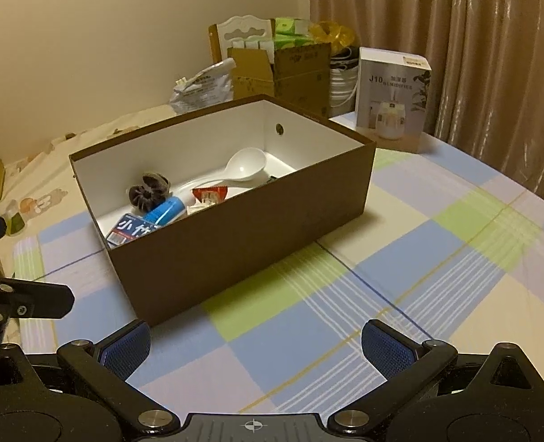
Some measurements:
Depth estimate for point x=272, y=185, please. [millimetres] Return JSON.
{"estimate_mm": 333}
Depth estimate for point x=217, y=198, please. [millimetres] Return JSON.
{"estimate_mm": 470}
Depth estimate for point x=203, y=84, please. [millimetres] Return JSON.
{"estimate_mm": 1219}
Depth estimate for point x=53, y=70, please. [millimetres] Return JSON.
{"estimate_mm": 1264}
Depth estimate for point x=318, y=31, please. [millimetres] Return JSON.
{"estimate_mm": 1513}
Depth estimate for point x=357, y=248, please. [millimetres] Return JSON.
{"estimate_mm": 420}
